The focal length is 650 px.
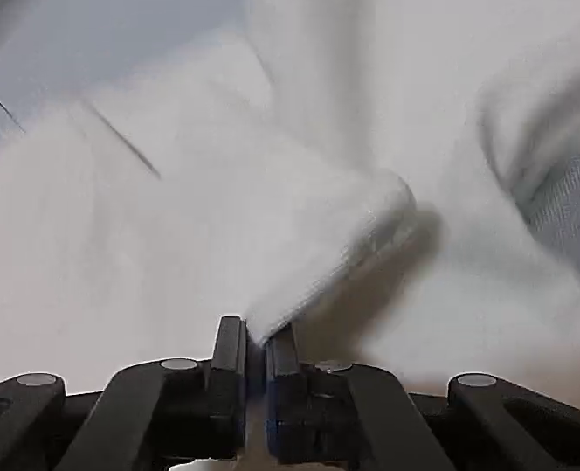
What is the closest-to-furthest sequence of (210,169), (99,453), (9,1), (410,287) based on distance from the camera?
(99,453)
(410,287)
(210,169)
(9,1)

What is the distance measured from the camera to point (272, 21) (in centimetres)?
24.1

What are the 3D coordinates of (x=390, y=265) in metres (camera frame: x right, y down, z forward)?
(0.028, 0.008, 0.179)

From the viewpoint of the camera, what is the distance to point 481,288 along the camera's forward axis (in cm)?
17.0

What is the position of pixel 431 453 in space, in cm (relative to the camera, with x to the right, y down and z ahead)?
(1.7, 2.6, 7.5)

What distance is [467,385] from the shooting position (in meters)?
0.093

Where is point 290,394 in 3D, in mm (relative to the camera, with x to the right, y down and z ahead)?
(0, 26, 103)

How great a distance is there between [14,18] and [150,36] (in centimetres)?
13.7

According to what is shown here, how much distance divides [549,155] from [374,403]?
12.9 centimetres

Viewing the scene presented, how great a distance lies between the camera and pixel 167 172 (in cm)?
21.7

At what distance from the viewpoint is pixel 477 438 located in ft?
0.269

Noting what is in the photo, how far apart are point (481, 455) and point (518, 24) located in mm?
187

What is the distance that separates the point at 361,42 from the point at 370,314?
12.0 cm

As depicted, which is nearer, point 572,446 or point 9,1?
point 572,446

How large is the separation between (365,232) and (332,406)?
0.250 ft

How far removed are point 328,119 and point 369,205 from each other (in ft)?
0.153

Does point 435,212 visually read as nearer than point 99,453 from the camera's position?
No

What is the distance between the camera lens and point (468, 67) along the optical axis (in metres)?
0.225

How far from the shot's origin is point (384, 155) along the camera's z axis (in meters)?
0.204

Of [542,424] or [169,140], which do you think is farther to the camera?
[169,140]

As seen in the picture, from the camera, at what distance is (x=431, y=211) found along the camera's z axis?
181 mm

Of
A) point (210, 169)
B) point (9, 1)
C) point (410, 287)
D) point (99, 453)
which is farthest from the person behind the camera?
point (9, 1)

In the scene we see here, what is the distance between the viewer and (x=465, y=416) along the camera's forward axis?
87mm
